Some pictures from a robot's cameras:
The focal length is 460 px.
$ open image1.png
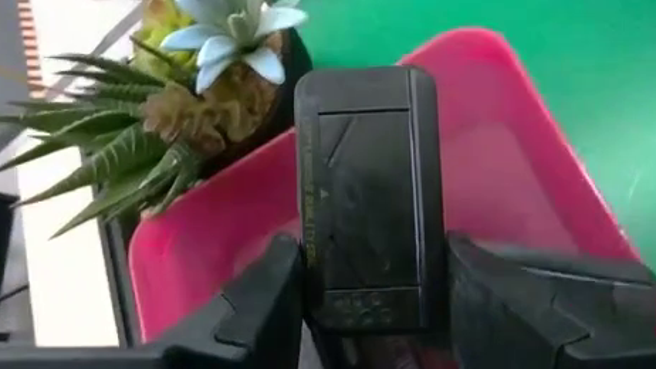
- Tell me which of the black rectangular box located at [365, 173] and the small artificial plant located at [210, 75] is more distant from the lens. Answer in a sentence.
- Depth comparison of the black rectangular box located at [365, 173] and the small artificial plant located at [210, 75]: the farther is the small artificial plant.
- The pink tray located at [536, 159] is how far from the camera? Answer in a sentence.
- The z-distance from the camera to the pink tray located at [536, 159] is 7.9 inches.
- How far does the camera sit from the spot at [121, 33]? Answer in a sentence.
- From the look of it, the spot at [121, 33] is 76.3 inches from the camera.
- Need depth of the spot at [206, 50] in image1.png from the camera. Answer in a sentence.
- The z-distance from the camera to the spot at [206, 50] in image1.png is 7.1 inches.
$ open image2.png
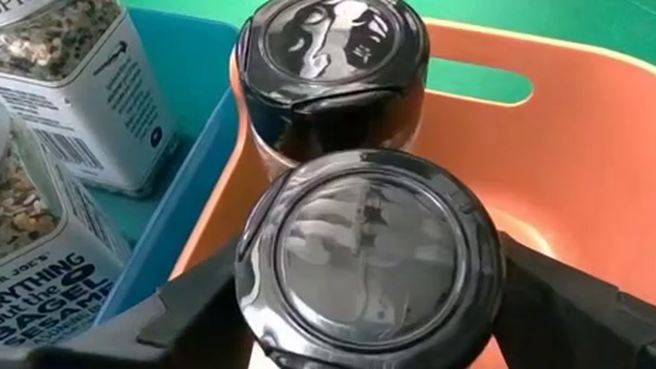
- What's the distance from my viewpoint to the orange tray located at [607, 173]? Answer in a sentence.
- The camera is separated from the orange tray located at [607, 173] by 6.3 inches.
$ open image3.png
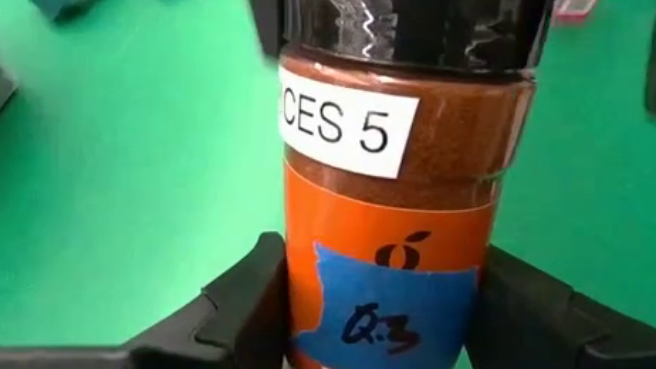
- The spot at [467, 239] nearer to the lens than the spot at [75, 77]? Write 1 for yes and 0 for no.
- 1
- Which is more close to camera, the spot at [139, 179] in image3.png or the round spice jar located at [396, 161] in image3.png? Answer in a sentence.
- Out of the spot at [139, 179] in image3.png and the round spice jar located at [396, 161] in image3.png, closest to the camera is the round spice jar located at [396, 161] in image3.png.
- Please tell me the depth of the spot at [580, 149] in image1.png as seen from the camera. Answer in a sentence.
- The distance between the lens and the spot at [580, 149] in image1.png is 7.8 inches.
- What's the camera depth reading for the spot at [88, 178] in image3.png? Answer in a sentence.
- In camera coordinates, the spot at [88, 178] in image3.png has a depth of 13.4 inches.
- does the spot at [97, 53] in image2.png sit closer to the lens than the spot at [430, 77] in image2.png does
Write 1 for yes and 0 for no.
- 1
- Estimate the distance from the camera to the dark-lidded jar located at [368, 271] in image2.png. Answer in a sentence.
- From the lens, the dark-lidded jar located at [368, 271] in image2.png is about 2.9 inches away.
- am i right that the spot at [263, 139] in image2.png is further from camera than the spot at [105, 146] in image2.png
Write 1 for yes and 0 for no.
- 0
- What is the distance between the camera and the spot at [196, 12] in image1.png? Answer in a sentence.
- Relative to the camera, the spot at [196, 12] in image1.png sits at a depth of 7.4 inches.
